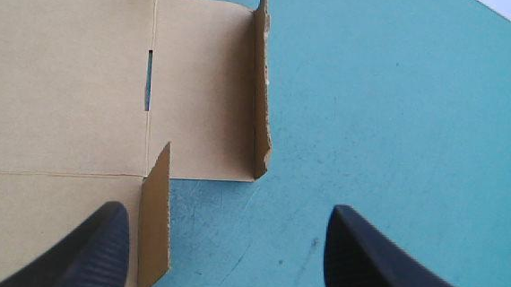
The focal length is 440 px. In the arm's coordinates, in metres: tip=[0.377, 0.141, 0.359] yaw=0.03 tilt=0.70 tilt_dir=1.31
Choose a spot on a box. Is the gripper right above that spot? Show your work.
Box: at (45, 75)
Going straight down, the gripper lands at: (154, 247)
Error right in the picture ≈ -0.098 m
Error up in the picture ≈ 0.144 m
Picture right, in the arm's axes = (cos(yaw), sin(yaw)) = (cos(0.03), sin(0.03)) = (1.000, 0.030)
Picture up, in the arm's axes = (-sin(yaw), cos(yaw)) = (-0.030, 1.000)
Move = error right × picture right + error up × picture up = -0.098 × (1.000, 0.030) + 0.144 × (-0.030, 1.000) = (-0.102, 0.141) m
Target = tip + move = (0.377, 0.141) + (-0.102, 0.141) = (0.275, 0.282) m
Distance to move = √((-0.102)² + 0.141²) = 0.174 m
Lined up (within 0.02 m)? 0.174 ≥ 0.02, so no
